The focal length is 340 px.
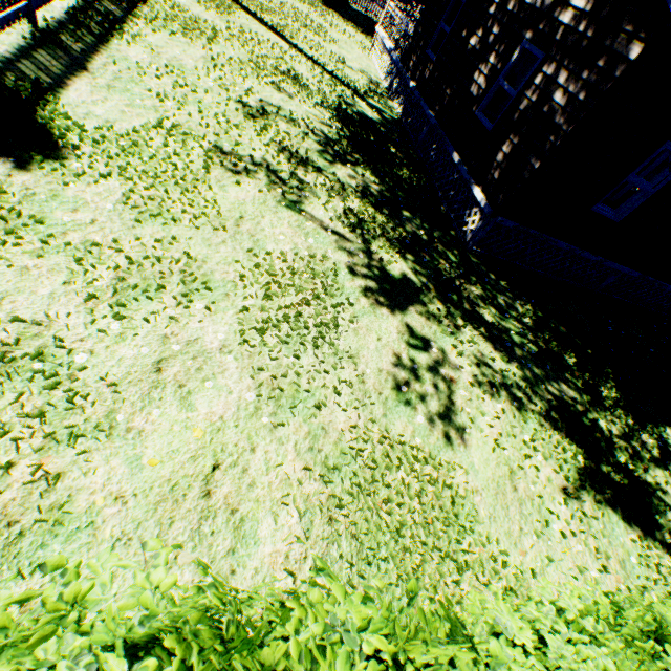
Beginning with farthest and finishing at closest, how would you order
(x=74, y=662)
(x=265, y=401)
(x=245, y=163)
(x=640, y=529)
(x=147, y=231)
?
(x=245, y=163) → (x=640, y=529) → (x=147, y=231) → (x=265, y=401) → (x=74, y=662)

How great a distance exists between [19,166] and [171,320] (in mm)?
2992

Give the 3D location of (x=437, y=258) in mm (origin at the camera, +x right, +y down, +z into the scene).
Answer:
(2291, -1727, 7520)

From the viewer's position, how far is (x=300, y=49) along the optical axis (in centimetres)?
1245

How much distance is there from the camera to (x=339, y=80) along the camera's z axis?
12070 millimetres

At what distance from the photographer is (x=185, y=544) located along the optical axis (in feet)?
9.29

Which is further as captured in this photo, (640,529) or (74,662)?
(640,529)

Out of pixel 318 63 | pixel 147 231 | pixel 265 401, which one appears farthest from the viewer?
pixel 318 63

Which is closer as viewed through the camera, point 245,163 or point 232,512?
point 232,512

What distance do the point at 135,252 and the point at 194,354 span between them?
167 cm

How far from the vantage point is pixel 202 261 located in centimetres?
470

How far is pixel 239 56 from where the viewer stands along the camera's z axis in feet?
31.8

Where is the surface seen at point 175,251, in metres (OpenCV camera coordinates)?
(-2.19, -1.16, 4.61)

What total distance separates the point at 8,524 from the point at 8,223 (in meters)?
3.28

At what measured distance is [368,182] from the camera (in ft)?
27.3

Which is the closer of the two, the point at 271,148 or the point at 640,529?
the point at 640,529

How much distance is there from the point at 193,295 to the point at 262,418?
73.6 inches

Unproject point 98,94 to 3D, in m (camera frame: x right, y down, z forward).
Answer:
(-4.19, -4.25, 5.92)

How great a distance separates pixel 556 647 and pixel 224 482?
268cm

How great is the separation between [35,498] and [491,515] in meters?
4.69

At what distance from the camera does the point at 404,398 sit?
4.74m

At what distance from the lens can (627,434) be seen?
6.52 metres

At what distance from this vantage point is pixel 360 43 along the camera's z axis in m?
17.5
